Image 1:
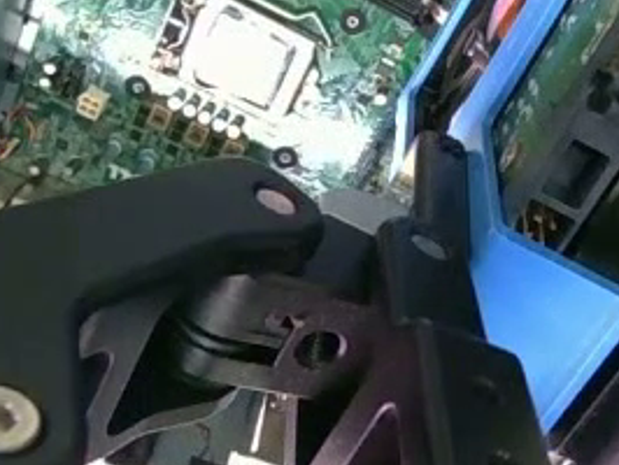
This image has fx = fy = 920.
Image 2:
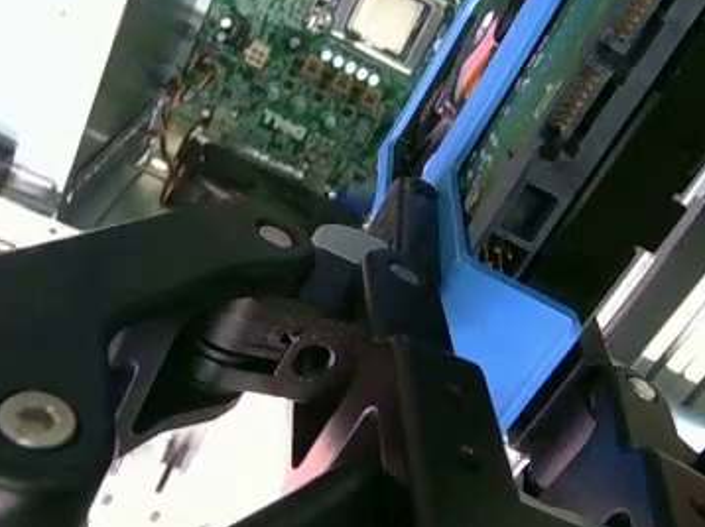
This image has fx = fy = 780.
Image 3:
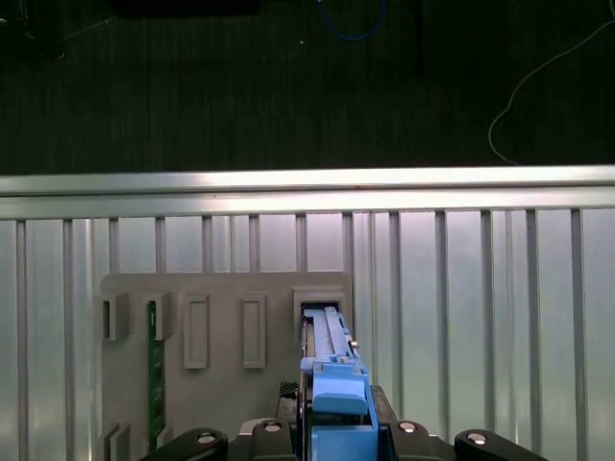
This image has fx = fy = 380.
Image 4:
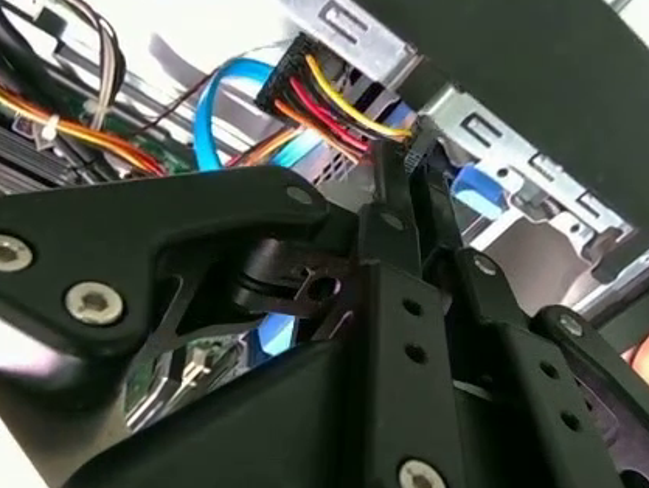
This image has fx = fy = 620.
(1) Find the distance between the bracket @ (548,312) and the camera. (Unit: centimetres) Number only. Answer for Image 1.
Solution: 12.6
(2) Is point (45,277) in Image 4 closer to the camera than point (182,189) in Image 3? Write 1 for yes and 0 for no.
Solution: 1
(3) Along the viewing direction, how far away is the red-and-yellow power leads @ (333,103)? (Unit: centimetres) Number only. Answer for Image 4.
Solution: 17.0
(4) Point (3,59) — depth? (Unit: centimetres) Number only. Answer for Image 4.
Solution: 20.6
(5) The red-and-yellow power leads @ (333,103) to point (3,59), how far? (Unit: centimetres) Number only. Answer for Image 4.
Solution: 11.7
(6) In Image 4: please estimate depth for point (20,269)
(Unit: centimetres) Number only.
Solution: 7.2
